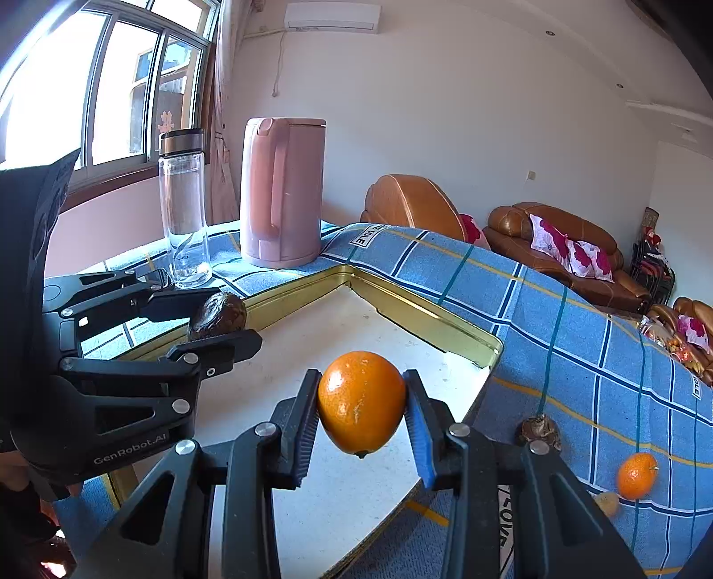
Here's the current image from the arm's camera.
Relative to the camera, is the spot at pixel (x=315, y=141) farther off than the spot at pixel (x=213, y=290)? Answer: Yes
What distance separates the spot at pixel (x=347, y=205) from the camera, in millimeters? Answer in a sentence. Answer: The spot at pixel (x=347, y=205) has a depth from the camera of 2381 mm.
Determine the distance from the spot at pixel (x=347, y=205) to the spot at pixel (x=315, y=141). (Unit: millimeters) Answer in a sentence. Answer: The segment joining the spot at pixel (x=347, y=205) and the spot at pixel (x=315, y=141) has a length of 2159 mm.
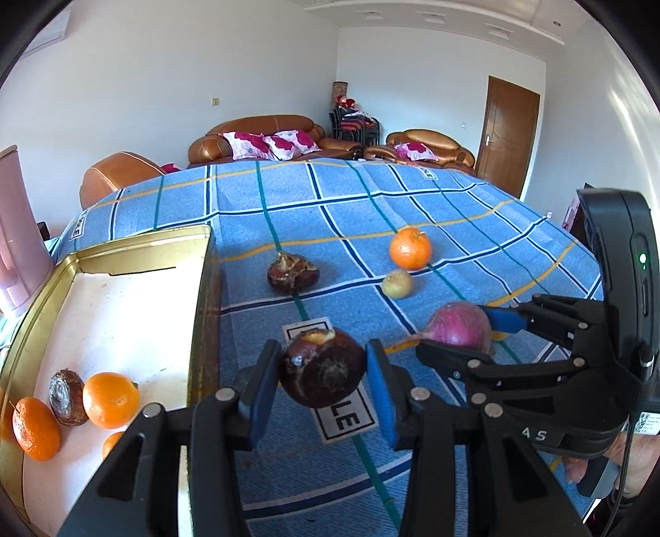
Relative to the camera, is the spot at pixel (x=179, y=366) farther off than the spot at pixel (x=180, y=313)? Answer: No
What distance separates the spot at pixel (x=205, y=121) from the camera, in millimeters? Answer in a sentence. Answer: The spot at pixel (x=205, y=121) has a depth from the camera of 2091 mm.
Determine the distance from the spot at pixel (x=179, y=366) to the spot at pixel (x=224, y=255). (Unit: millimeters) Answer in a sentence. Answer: The segment joining the spot at pixel (x=179, y=366) and the spot at pixel (x=224, y=255) has a length of 145 mm.
